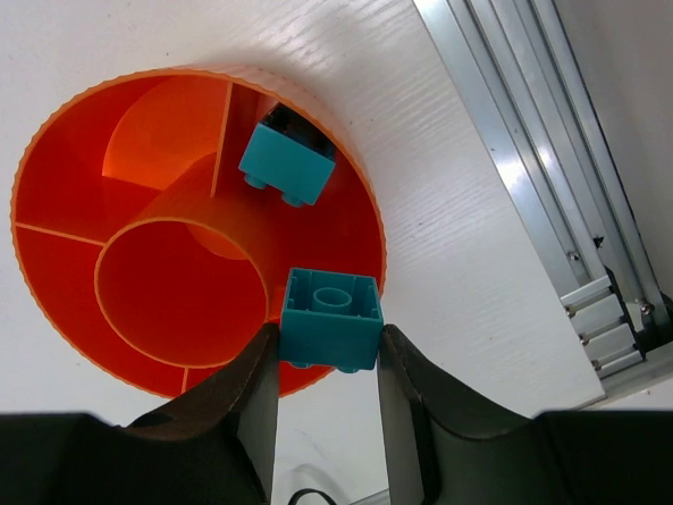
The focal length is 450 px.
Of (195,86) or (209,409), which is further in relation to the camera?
(195,86)

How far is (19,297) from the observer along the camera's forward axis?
0.971 ft

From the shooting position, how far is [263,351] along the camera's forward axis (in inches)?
4.44

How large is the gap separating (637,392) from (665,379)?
0.021 m

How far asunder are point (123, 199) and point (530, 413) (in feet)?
1.039

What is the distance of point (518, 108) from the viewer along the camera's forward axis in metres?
0.265

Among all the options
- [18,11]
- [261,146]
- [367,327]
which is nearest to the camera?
[367,327]

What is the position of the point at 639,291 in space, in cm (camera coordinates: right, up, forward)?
(23.1, -2.9, 33.5)

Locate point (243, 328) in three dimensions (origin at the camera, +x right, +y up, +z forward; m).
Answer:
(-0.041, -0.033, 0.195)

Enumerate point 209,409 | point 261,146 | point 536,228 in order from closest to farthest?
point 209,409 → point 261,146 → point 536,228

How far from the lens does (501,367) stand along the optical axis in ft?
1.041

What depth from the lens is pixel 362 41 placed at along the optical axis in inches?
9.03

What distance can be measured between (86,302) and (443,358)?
22.6cm

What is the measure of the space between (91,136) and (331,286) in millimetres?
134

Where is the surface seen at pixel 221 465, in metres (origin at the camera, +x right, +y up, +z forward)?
(-0.017, -0.031, 0.065)

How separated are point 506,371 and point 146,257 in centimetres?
25.5

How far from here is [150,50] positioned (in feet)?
0.762

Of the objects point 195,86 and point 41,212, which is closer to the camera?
point 41,212

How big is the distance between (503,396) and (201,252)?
24.2 cm

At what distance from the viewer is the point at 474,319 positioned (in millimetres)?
300

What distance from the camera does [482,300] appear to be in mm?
294

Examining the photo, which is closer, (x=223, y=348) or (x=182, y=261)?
(x=223, y=348)

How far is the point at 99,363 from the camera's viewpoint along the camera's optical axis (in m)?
0.200
